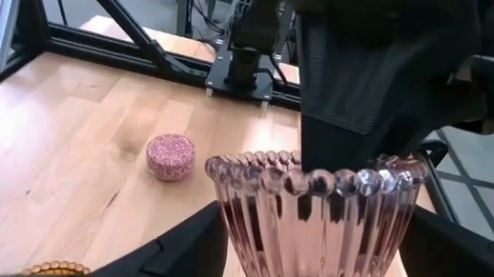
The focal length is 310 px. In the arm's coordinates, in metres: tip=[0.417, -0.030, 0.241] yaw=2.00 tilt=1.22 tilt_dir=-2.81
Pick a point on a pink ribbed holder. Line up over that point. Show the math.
Pink ribbed holder: pixel (316, 229)
Going straight down, the gripper lands: below the image
Gap right in the image: about -0.009 m
Gap up in the image: about -0.024 m, ignoring height (the point only appears above the landing spot because of the viewpoint)
Image right, in the arm's axes = (cos(yaw), sin(yaw)) = (cos(2.00), sin(2.00)) = (-0.416, 0.909)
Image up, in the arm's axes = (-sin(yaw), cos(yaw)) = (-0.909, -0.416)
Move = gap right * image right + gap up * image up = -0.009 * (-0.416, 0.909) + (-0.024) * (-0.909, -0.416) = (0.026, 0.002) m
Target = tip + move = (0.417, -0.030) + (0.026, 0.002) = (0.443, -0.028) m
Length of the move = sqrt(0.026^2 + 0.002^2) = 0.026 m
Lined up before the move (within 0.02 m)? 0.026 >= 0.02, so no
